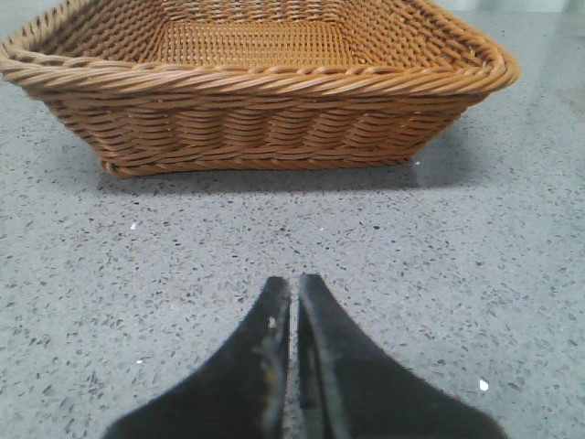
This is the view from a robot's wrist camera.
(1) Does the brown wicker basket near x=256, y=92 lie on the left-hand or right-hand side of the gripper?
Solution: left
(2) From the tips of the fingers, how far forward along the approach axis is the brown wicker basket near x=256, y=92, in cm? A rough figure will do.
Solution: 9 cm
